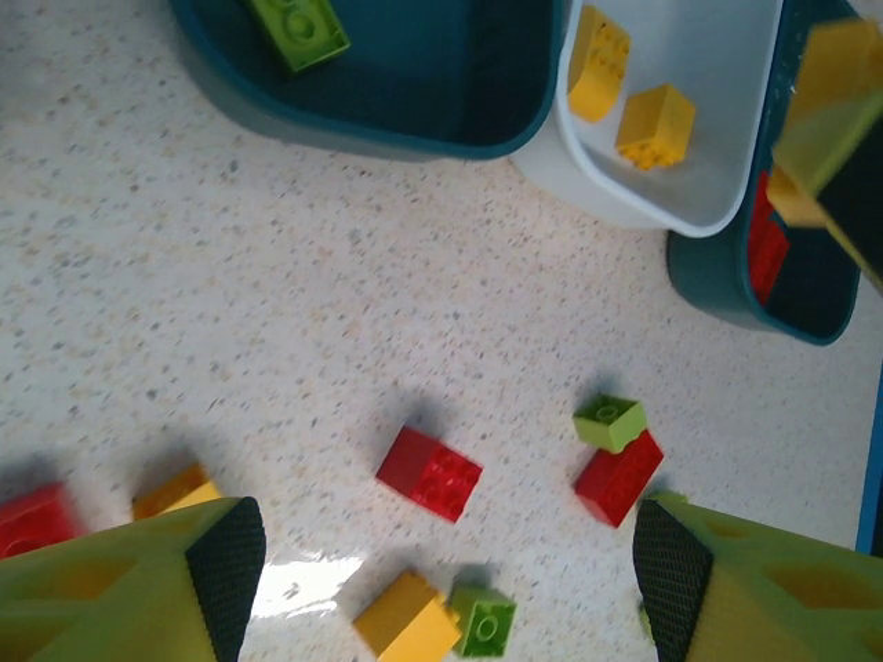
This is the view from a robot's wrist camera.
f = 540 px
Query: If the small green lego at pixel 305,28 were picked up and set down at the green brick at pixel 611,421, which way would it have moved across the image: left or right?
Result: right
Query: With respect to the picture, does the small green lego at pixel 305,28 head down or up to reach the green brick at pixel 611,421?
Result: down
